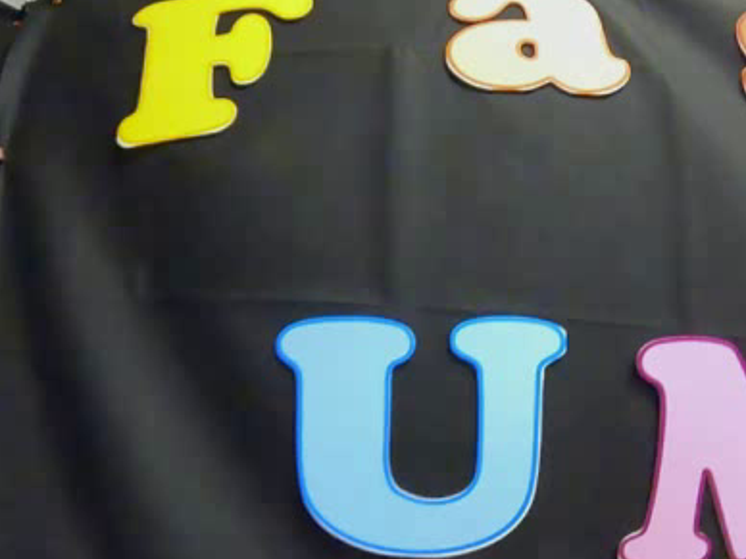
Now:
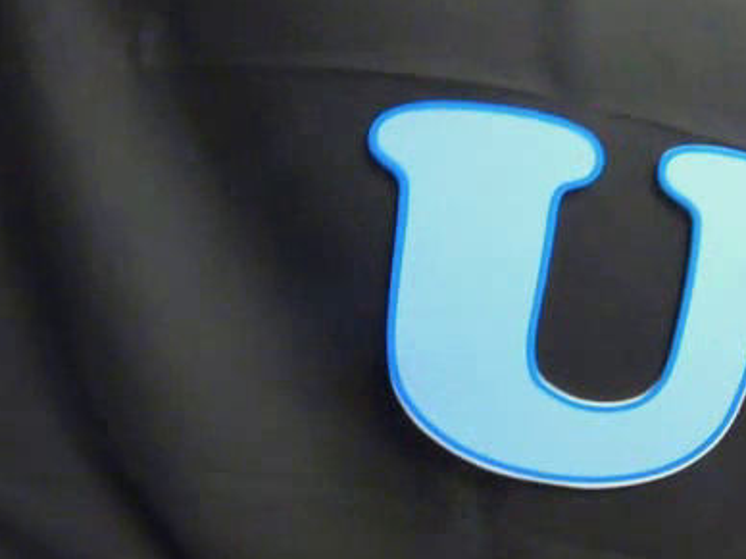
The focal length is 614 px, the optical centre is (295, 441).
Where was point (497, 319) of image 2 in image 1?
[364, 453]
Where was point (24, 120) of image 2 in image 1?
[59, 334]
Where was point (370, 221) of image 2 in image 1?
[281, 400]
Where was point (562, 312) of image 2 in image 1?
[404, 442]
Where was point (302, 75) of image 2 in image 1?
[234, 305]
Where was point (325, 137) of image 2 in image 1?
[250, 347]
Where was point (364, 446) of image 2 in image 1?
[297, 547]
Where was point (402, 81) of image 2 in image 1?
[293, 306]
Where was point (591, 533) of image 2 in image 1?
out of view
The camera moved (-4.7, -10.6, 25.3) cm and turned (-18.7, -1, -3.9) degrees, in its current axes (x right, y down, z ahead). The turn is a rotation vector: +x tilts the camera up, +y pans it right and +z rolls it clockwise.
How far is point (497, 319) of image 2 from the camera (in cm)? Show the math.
Match in image 1: (364, 453)
Lens distortion: too large to triangulate
Depth ≈ 41.3 cm
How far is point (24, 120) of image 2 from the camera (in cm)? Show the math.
Match in image 1: (59, 334)
Lens distortion: too large to triangulate
Depth ≈ 43.1 cm
